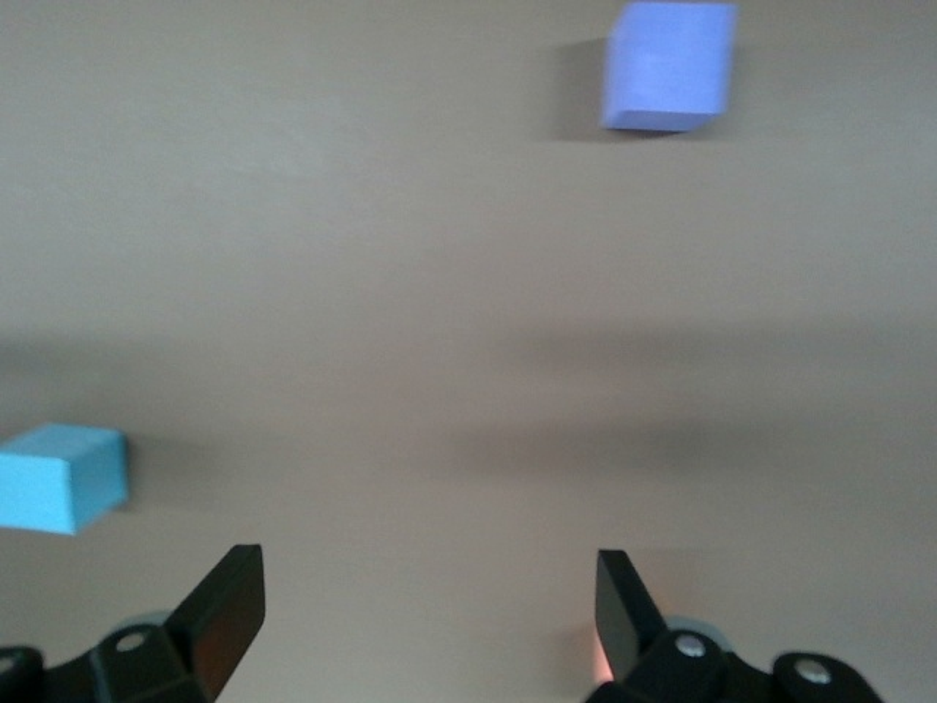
Operator: Which is nearer to the fingertips of the gripper, the purple block at pixel <671, 65> or the blue block at pixel <59, 479>?
(A) the purple block
(B) the blue block
Robot: A
